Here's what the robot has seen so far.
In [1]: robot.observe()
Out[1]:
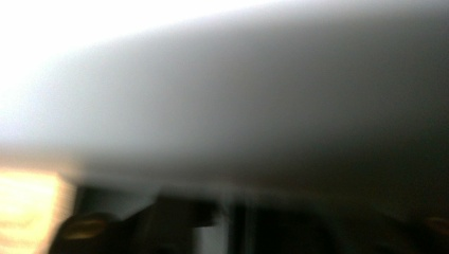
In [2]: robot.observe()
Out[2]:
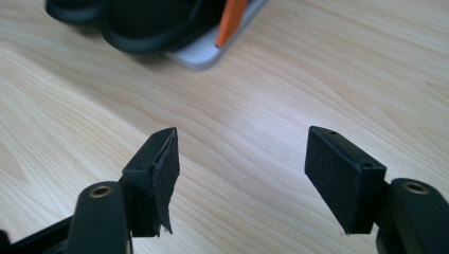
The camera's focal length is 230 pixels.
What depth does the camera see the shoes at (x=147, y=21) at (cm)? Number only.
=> 22.6
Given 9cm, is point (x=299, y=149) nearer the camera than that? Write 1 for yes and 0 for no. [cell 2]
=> 0
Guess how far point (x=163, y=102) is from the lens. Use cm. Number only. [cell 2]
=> 22.6
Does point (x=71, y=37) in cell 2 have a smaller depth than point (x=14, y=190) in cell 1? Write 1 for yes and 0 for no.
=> 0
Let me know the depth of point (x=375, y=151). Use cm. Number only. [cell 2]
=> 19.7
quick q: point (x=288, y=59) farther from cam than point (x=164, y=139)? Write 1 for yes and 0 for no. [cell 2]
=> 1
